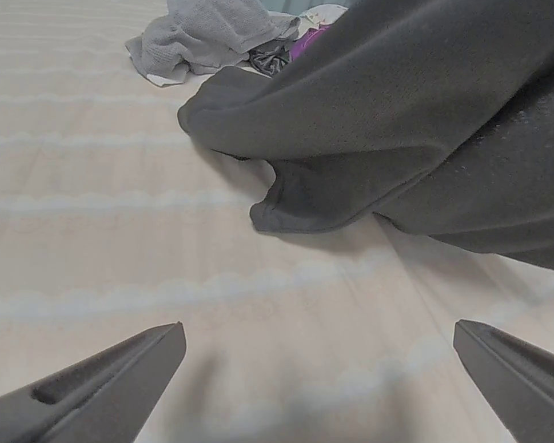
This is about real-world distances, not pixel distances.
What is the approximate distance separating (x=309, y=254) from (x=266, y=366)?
3.37 inches

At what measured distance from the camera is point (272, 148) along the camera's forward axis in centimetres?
19.4

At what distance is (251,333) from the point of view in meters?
0.16

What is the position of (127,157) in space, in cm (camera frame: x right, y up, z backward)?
(-12.6, 5.1, -23.5)

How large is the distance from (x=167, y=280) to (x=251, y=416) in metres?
0.09

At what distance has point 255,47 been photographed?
0.44 metres

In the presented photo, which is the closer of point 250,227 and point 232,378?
point 232,378

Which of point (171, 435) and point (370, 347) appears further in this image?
point (370, 347)

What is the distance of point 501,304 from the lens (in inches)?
8.29

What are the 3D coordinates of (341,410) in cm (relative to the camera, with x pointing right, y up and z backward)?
(3.0, -9.9, -14.0)

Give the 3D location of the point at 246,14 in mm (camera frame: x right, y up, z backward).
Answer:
(-57, 315, -391)

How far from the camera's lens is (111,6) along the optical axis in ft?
1.87

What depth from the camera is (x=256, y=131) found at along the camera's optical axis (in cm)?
19.0

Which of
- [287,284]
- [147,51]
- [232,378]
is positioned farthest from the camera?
[147,51]

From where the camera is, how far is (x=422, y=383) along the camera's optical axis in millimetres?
155

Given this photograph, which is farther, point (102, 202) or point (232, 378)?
point (102, 202)

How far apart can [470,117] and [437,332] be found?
0.485 ft

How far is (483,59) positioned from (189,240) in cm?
19.1

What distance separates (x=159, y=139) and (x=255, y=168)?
94 mm

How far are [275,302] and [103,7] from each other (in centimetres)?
77.0

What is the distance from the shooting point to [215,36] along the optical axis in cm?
37.0

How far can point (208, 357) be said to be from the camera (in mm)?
148

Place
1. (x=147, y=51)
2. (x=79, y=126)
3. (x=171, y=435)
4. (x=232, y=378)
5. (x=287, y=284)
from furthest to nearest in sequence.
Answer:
(x=147, y=51), (x=79, y=126), (x=287, y=284), (x=232, y=378), (x=171, y=435)
